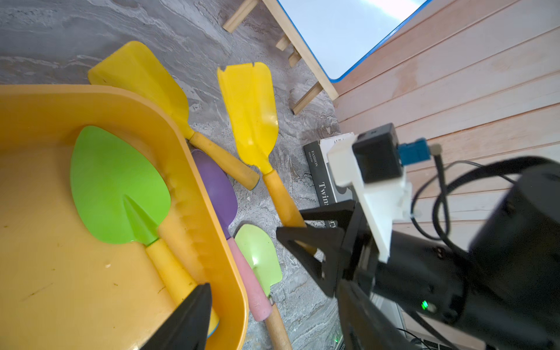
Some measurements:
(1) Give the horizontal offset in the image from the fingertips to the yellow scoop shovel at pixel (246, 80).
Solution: Left 2.6 centimeters.
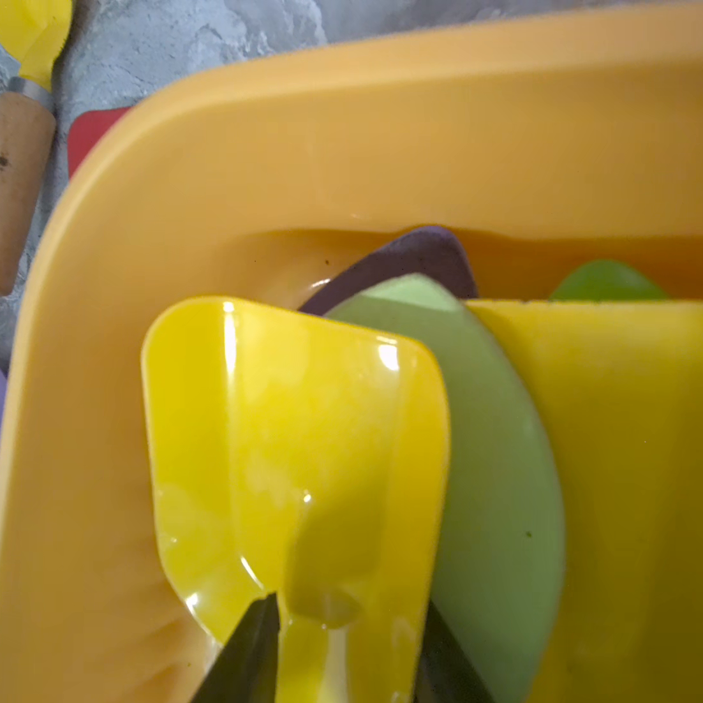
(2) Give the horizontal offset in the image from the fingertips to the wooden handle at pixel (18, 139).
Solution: Left 14.1 centimeters.
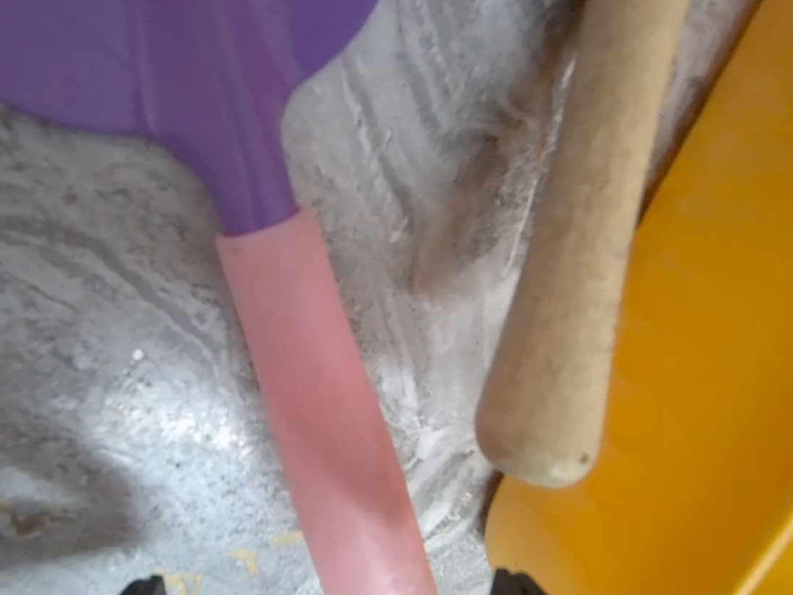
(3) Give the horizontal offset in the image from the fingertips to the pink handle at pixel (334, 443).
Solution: Right 0.1 centimeters.
